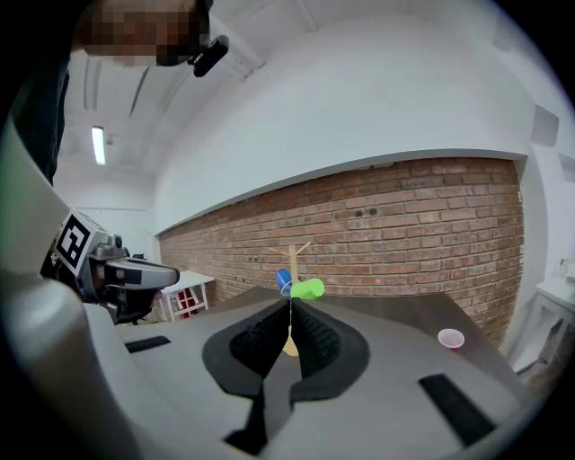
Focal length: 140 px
Relative to the camera, the brick wall located at column 404, row 216 sits at a depth of 561 millimeters.
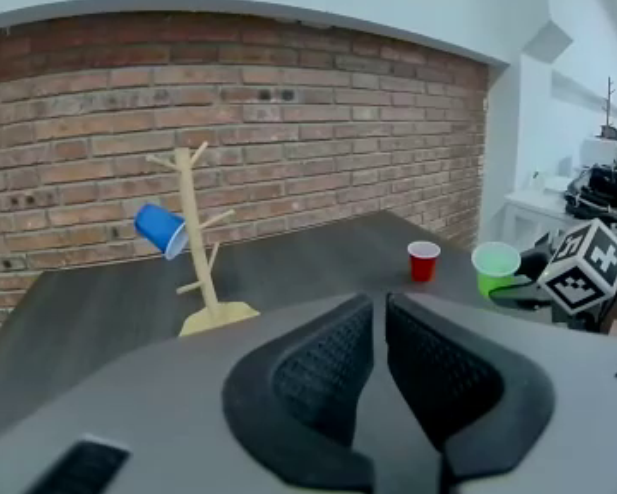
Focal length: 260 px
Relative to the camera, the surface at column 288, row 196 sits at a depth of 881 millimeters.
